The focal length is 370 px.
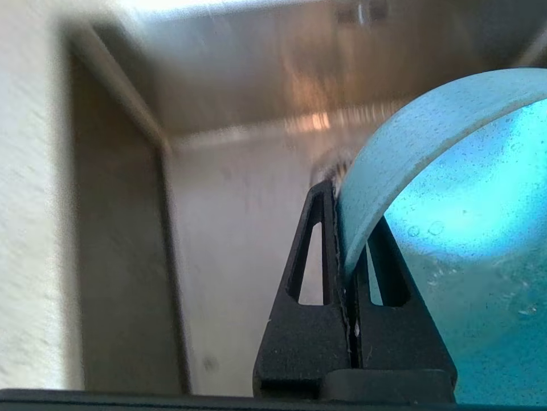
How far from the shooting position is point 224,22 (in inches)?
13.26

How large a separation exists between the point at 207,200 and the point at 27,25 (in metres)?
0.240

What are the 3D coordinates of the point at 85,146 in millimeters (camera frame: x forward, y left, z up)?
(296, 144, 45)

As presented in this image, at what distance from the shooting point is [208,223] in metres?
0.464

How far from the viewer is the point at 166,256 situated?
44.1cm

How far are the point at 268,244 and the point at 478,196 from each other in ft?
1.043

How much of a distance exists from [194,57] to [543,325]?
1.147 ft

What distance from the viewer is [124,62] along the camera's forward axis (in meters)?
0.355

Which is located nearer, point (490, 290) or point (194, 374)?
point (490, 290)

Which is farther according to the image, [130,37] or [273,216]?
[273,216]

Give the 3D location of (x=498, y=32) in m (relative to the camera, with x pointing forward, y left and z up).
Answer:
(0.399, -0.253, 0.195)

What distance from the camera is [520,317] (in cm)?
16.2

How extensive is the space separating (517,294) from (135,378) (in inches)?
11.01

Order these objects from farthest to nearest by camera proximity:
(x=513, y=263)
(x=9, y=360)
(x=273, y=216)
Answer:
(x=273, y=216)
(x=9, y=360)
(x=513, y=263)

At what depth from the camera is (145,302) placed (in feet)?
1.161

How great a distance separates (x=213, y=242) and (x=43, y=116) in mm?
229

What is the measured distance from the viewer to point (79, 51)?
31.9cm

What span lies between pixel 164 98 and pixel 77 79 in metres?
0.109

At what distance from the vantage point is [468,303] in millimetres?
168

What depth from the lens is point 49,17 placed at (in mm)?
304

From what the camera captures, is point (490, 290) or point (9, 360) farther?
point (9, 360)

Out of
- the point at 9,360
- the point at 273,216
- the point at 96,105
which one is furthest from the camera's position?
the point at 273,216

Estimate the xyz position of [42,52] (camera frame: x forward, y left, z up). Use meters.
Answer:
(0.297, 0.176, 0.117)
